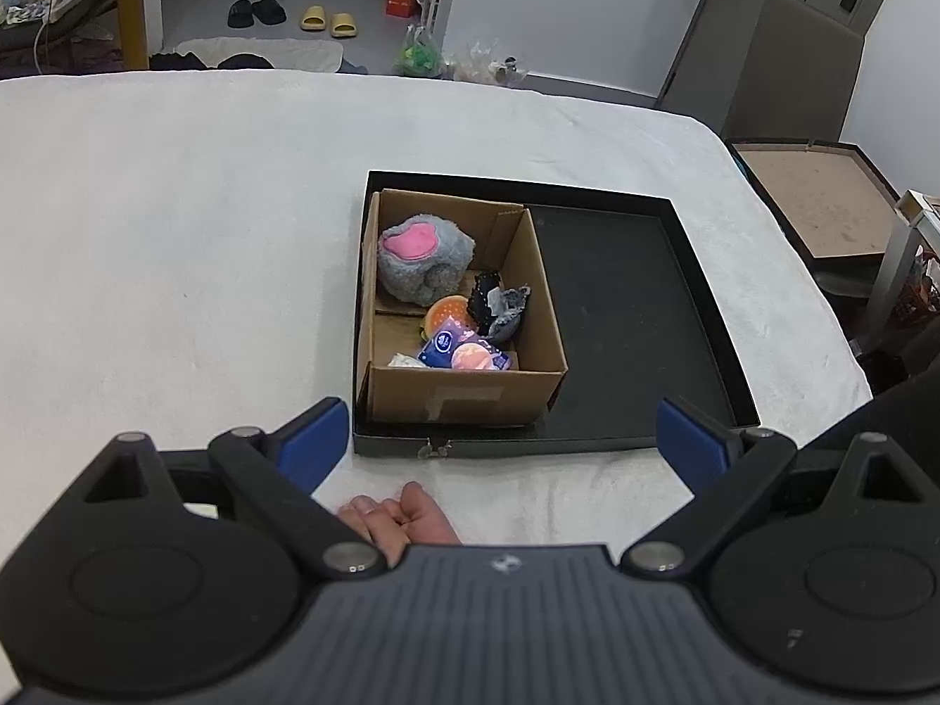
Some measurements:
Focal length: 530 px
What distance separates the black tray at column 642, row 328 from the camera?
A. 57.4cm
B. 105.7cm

A.

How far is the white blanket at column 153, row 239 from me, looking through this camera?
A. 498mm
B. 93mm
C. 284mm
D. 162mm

A.

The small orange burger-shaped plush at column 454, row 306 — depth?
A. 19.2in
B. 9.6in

A.

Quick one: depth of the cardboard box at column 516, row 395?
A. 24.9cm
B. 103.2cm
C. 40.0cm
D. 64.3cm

C.

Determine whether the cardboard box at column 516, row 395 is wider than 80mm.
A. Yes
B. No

A.

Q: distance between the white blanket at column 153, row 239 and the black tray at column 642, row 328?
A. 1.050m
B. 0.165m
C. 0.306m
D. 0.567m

D.

